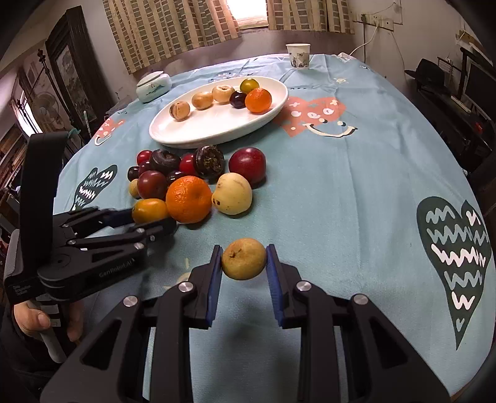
Tell me if the small brownish-yellow fruit located at (244,259) would slide into a 4.1cm opening without touching the sides.
yes
I'm wondering how far the teal cloth located at (341,201) is from the small brownish-yellow fruit located at (244,259). (in cm) A rough figure will do. Just the number.
12
Give me the range from the camera to the small brownish-yellow fruit located at (244,259). (in cm) A rough figure will do. Just the number.
10
